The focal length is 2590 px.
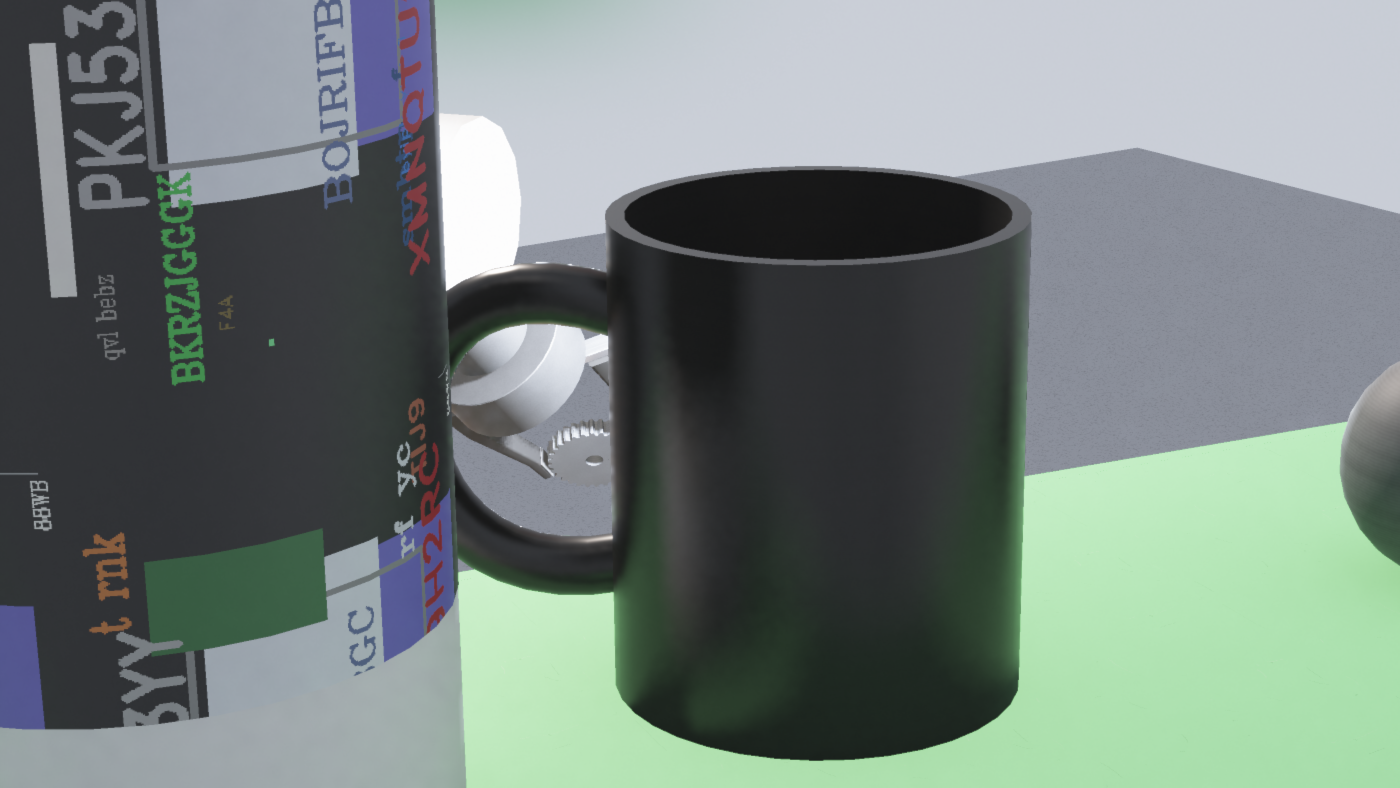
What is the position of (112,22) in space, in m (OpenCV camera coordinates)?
(-0.066, -0.042, 0.293)

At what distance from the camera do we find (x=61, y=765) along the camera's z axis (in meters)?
0.319

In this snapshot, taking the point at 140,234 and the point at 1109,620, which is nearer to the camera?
the point at 140,234

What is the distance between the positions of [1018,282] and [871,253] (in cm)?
4.8

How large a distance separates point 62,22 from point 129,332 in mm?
37

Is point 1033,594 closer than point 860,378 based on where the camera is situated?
No

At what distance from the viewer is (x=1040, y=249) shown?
608.6cm

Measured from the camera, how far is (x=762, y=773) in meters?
0.395

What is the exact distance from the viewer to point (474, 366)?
140.3cm

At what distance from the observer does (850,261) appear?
377 mm

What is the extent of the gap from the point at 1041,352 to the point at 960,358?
194.29 inches

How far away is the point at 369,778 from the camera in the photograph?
0.338 metres

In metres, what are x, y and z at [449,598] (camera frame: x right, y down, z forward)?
(-0.034, 0.028, 0.353)

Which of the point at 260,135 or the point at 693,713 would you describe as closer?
the point at 260,135

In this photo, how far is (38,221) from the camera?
29.8cm

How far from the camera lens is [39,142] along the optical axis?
29.5 cm

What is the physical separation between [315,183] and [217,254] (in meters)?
0.015
